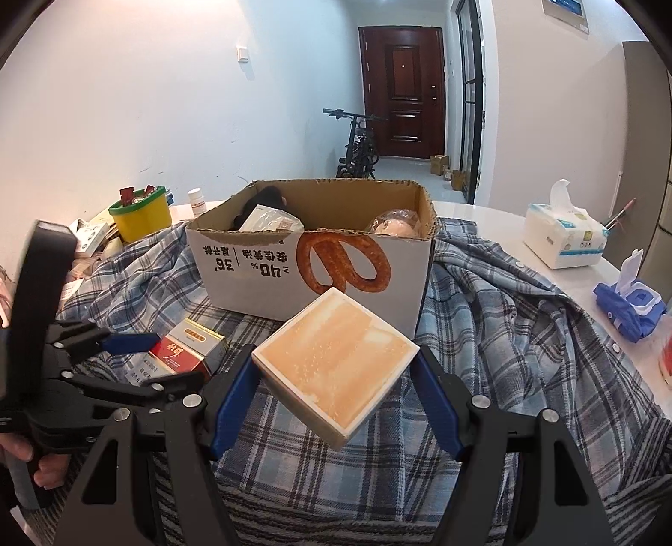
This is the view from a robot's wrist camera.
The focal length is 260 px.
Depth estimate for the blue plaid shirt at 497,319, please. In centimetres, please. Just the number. 19.8
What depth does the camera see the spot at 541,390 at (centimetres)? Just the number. 13.9
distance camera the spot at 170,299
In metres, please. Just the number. 0.254
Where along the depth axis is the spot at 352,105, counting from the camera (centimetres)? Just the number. 277.5
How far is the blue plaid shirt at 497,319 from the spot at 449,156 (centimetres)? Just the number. 352.0
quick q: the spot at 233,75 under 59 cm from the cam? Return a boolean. False
